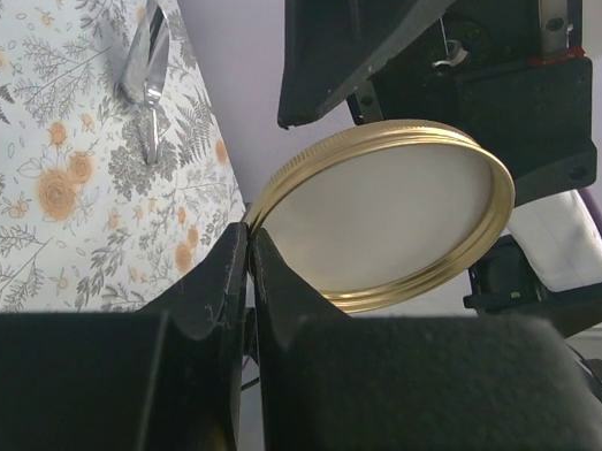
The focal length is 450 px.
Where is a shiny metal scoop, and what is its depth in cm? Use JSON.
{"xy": [143, 76], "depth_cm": 48.9}
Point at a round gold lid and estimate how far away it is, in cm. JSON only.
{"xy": [387, 208], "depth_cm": 15.2}
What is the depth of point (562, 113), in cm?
19.3
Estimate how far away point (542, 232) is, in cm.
35.5
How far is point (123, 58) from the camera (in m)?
0.520
